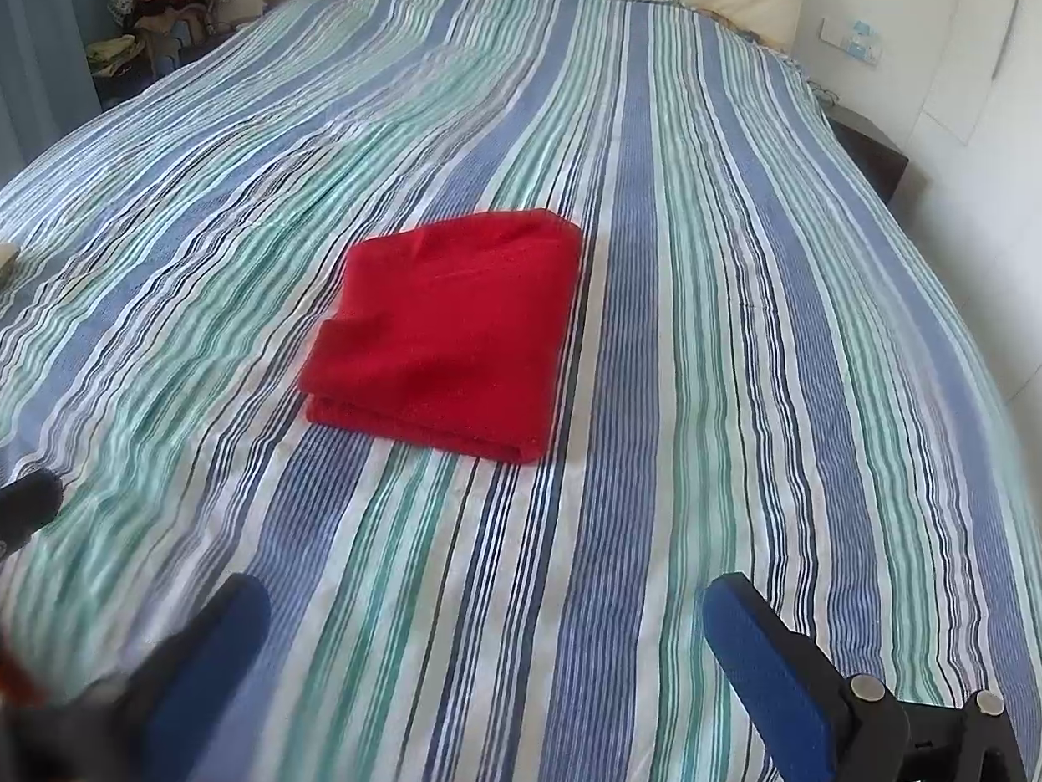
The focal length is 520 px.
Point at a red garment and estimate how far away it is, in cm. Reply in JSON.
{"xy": [440, 346], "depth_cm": 36.8}
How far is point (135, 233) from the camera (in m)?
0.514
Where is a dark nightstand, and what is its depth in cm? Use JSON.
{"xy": [867, 145], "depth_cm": 114.2}
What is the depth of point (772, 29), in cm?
109.5
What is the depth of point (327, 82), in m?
0.885
